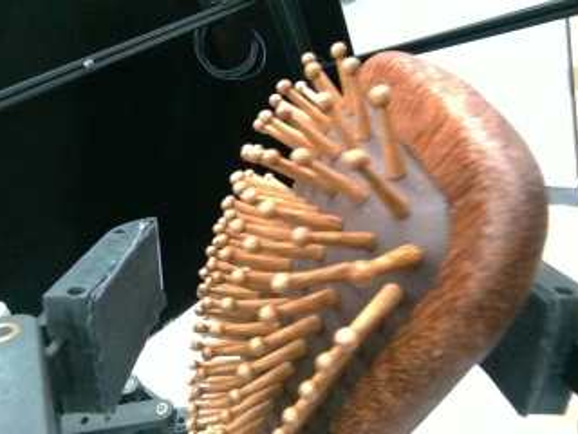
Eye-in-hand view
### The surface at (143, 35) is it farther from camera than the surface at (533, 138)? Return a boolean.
False

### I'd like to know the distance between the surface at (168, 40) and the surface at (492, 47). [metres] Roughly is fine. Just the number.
1.0

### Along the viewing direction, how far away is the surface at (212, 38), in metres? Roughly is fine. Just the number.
1.4

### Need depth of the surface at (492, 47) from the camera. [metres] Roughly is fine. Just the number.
1.3

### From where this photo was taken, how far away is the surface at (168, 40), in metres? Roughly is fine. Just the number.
1.2

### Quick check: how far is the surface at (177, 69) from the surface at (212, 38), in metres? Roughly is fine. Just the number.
0.2

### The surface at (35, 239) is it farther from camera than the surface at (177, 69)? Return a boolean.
False

